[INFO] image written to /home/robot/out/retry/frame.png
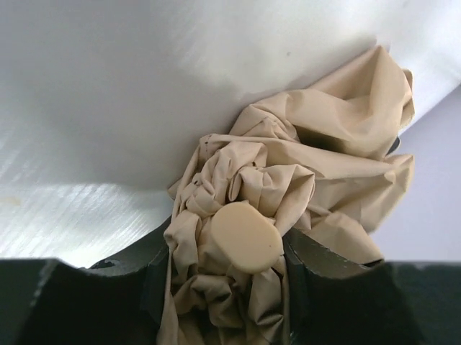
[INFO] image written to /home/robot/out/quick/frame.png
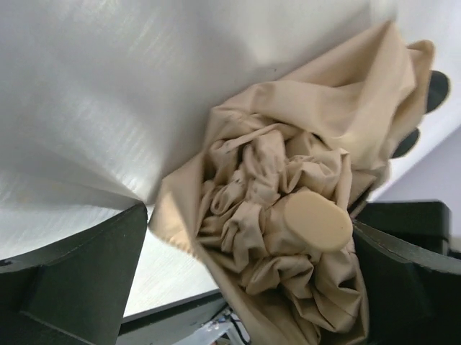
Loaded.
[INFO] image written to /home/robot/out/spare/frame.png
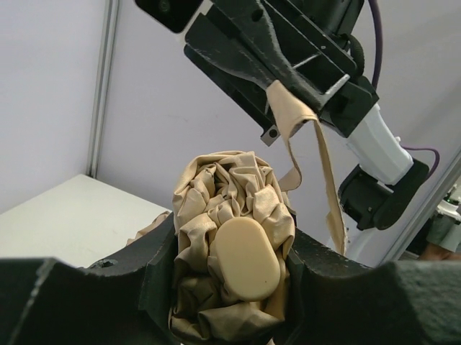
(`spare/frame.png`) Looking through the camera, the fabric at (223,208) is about 9.4 centimeters away.
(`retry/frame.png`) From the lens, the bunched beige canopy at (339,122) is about 12.7 centimeters away.
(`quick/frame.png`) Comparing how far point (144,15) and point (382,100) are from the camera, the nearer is point (144,15).
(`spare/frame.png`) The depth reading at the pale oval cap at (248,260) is 8.4 centimeters.
